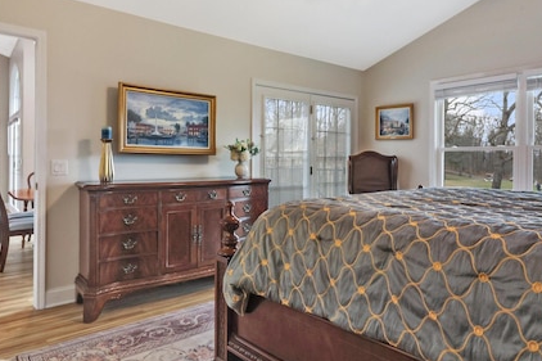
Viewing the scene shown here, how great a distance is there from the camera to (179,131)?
3.67 metres

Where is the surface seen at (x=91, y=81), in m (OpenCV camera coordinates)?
(-1.51, -0.84, 3.18)

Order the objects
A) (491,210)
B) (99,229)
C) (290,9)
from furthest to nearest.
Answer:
(290,9) → (99,229) → (491,210)

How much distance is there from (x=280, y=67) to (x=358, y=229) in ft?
11.1

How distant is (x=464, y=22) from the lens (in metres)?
4.39

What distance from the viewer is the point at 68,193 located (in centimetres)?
312

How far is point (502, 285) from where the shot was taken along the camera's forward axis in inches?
43.3

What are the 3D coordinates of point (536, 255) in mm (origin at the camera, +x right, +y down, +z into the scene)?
(736, 205, 1078)

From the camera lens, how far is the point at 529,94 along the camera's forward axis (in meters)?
4.02

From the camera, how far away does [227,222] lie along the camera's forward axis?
6.62 feet

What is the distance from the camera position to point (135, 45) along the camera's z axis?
3.40 meters

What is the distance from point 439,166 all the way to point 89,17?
163 inches

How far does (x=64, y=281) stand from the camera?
3137 mm

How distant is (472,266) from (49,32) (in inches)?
129

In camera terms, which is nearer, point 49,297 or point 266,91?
point 49,297

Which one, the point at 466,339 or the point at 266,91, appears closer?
the point at 466,339

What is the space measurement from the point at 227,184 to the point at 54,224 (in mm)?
1447

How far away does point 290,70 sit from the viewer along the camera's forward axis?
4.62 metres

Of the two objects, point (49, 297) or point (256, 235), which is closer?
point (256, 235)

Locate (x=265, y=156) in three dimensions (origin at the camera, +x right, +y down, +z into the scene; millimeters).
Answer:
(-71, -294, 4496)

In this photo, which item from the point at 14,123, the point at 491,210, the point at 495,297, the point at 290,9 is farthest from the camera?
the point at 14,123

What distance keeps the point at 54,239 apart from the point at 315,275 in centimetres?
244

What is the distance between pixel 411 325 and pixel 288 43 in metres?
3.74
